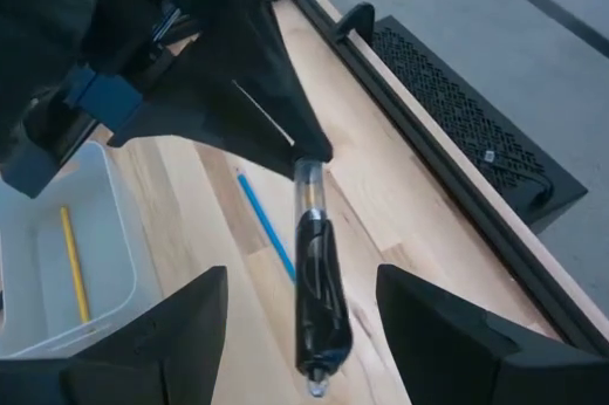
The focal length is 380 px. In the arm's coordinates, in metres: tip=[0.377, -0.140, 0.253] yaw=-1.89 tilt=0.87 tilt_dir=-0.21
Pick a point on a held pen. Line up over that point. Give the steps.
Held pen: at (314, 281)
Going straight down, the gripper lands at: (302, 277)
Error right in the image: about 0.003 m
Error up in the image: about -0.001 m
Image right, in the arm's axes = (cos(yaw), sin(yaw)) = (cos(-1.89), sin(-1.89)) = (-0.314, -0.949)
Image up, in the arm's axes = (-sin(yaw), cos(yaw)) = (0.949, -0.314)
Move = error right * image right + error up * image up = 0.003 * (-0.314, -0.949) + (-0.001) * (0.949, -0.314) = (-0.002, -0.003) m
Goal = tip + move = (0.377, -0.140) + (-0.002, -0.003) = (0.375, -0.143) m
Length of the move = sqrt((-0.002)^2 + (-0.003)^2) = 0.004 m
Lined up before moving (within 0.02 m)? 0.004 < 0.02, so yes
